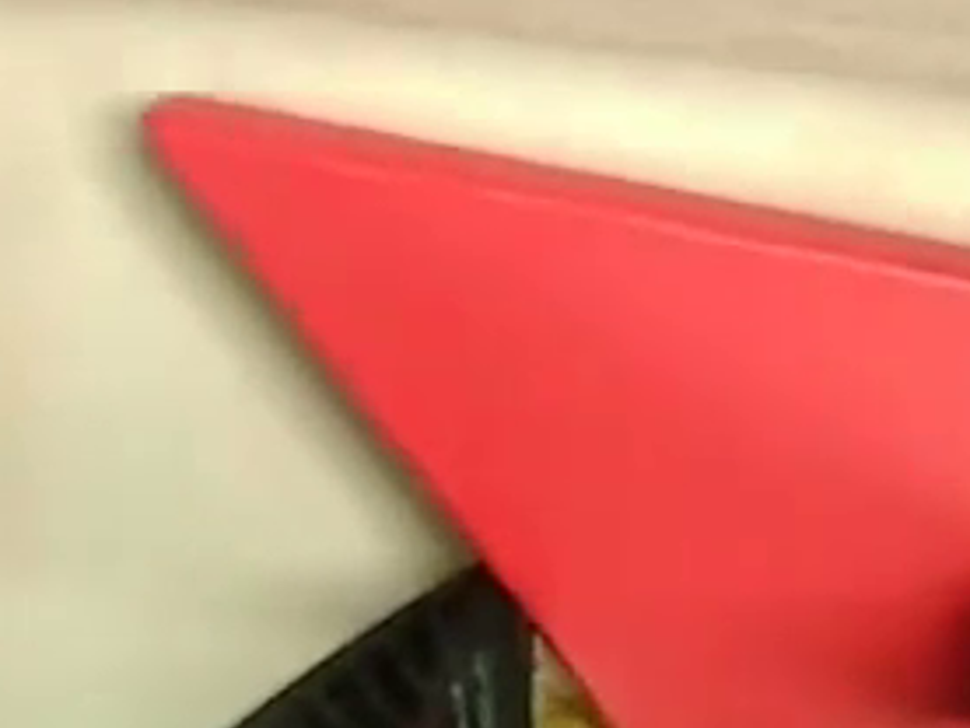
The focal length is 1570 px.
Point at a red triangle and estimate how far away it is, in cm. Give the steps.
Pixel: (681, 400)
Edges: (509, 588), (946, 244)
Size in pixels = sqrt((946 - 509)^2 + (588 - 244)^2) = 556 px
True size: about 4.0 cm
Distance from the camera = focal length * true size / size in pixels = 1570 * 4.0 / 556 = 11.3 cm
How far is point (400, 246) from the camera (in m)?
0.108
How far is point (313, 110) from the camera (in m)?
0.111
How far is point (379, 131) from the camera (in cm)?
11.2
